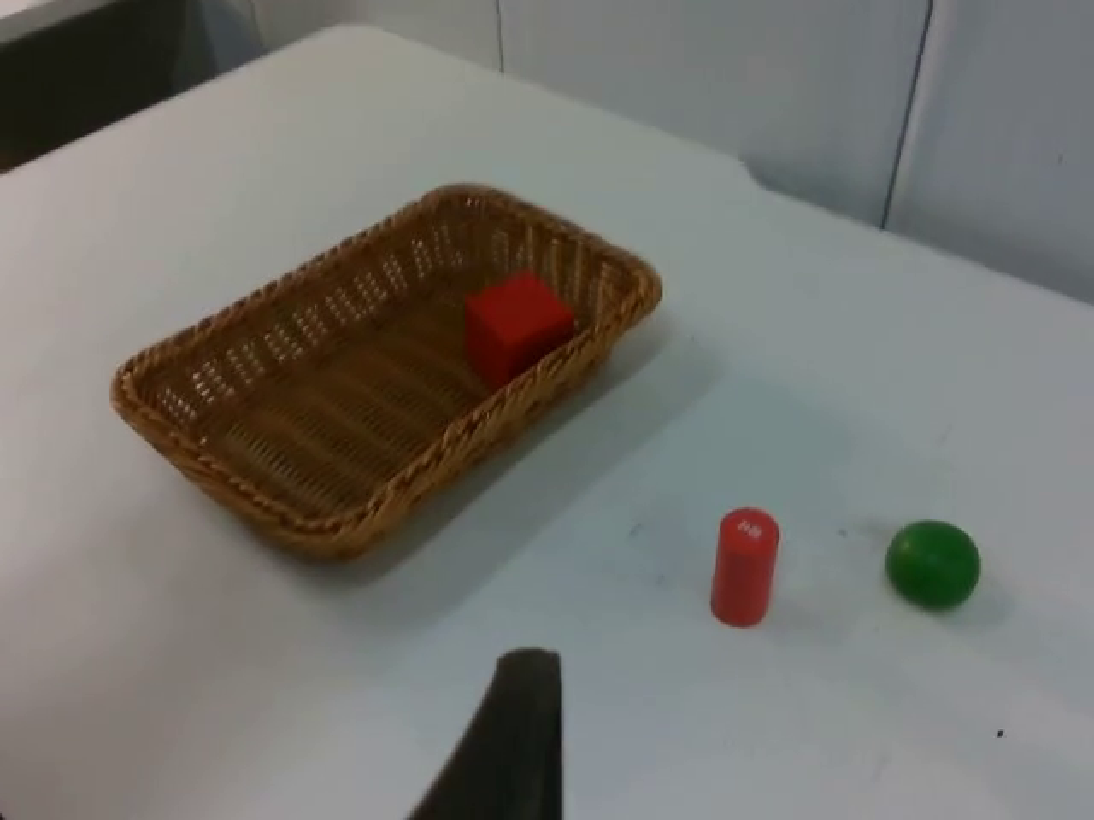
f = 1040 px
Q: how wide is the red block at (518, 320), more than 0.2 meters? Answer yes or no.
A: no
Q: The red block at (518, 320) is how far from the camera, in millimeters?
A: 606 millimeters or so.
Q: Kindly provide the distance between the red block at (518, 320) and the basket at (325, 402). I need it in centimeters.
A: 13.2 centimeters
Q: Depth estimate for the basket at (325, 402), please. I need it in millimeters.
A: Looks like 638 millimeters.
